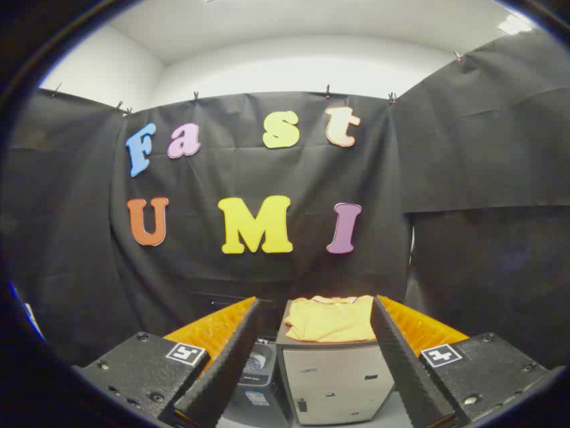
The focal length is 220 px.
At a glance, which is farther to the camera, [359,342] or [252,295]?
[252,295]

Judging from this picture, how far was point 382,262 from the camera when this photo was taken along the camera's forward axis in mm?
986

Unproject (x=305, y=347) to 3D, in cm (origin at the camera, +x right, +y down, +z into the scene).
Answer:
(3.4, 38.4, 44.4)

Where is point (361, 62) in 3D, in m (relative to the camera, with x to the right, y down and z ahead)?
(0.501, -1.313, 1.146)

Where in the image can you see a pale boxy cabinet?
[335, 381]

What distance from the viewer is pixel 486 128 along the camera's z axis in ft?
1.41

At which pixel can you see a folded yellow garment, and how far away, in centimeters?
(330,319), 55.6 centimeters

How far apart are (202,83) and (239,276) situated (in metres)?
1.46

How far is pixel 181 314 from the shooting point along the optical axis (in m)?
1.11

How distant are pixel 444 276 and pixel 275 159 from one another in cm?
102.0

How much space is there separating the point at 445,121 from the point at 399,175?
432mm

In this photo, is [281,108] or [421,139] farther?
[281,108]

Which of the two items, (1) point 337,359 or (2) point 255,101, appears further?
(2) point 255,101

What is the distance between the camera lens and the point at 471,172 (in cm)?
54.1

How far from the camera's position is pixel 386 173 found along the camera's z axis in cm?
102.3

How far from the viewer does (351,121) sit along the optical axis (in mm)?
1082

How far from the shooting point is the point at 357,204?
3.471 ft

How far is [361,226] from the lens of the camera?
1059mm

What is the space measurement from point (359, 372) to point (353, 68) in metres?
1.86
